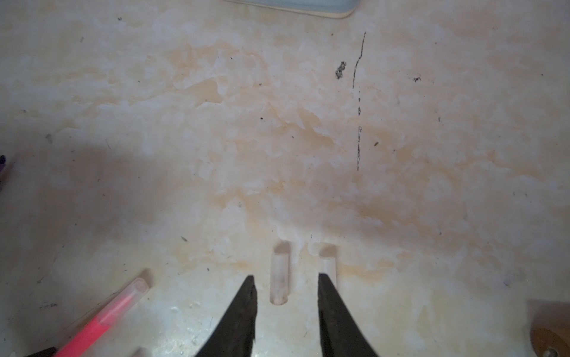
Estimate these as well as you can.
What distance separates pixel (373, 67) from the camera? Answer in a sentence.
It's roughly 212 millimeters from the lens.
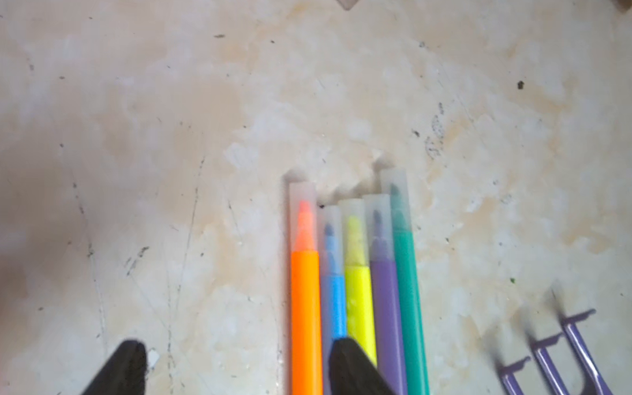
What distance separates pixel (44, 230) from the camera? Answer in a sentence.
It's roughly 170 millimeters from the lens.
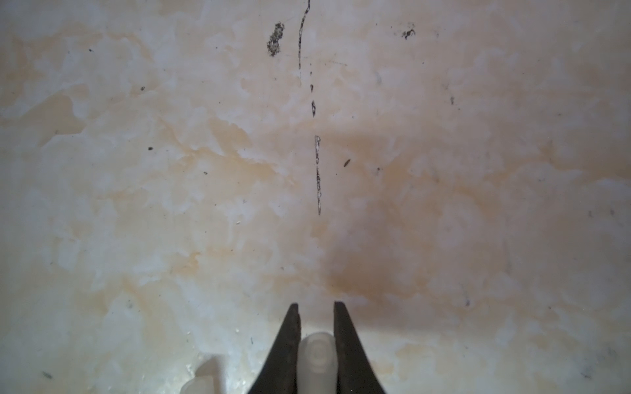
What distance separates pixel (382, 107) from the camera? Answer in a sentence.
It's roughly 128 millimeters from the lens.
